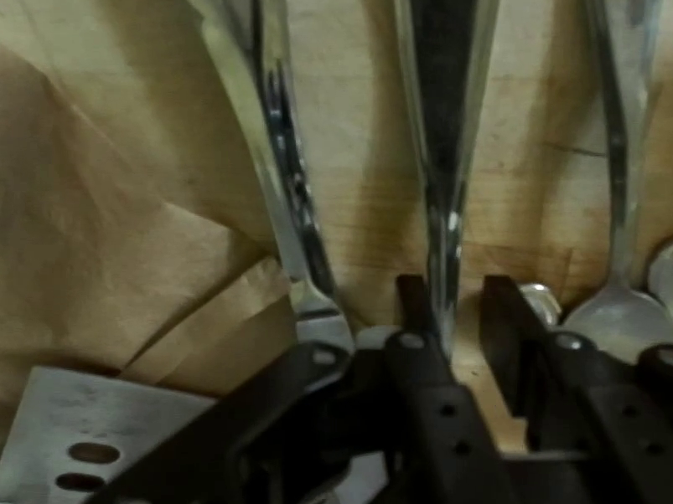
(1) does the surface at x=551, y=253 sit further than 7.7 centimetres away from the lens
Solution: Yep
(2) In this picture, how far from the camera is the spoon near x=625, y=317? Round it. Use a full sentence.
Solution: The spoon near x=625, y=317 appears at a camera distance of 18 centimetres.
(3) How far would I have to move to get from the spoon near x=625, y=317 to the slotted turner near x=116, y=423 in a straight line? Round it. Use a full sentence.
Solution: The direct distance between the spoon near x=625, y=317 and the slotted turner near x=116, y=423 works out to 15 centimetres.
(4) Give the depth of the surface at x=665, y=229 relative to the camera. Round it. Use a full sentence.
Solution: The surface at x=665, y=229 is at a depth of 16 centimetres.
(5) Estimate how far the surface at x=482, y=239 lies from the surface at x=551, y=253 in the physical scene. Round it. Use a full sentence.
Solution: The direct distance between the surface at x=551, y=253 and the surface at x=482, y=239 works out to 2 centimetres.
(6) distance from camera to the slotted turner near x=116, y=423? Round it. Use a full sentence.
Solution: The depth of the slotted turner near x=116, y=423 is 19 centimetres.
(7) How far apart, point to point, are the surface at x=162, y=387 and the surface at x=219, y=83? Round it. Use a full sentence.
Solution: A string stretched from the surface at x=162, y=387 to the surface at x=219, y=83 would measure 10 centimetres.
